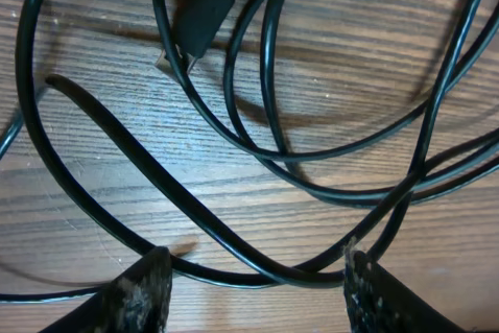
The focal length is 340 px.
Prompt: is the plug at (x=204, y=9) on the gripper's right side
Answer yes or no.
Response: no

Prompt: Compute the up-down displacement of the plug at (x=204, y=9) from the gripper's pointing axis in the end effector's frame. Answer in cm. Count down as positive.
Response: -6.2

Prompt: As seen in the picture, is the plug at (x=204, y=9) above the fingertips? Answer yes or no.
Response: yes

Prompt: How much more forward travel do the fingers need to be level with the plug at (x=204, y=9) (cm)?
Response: 6.2

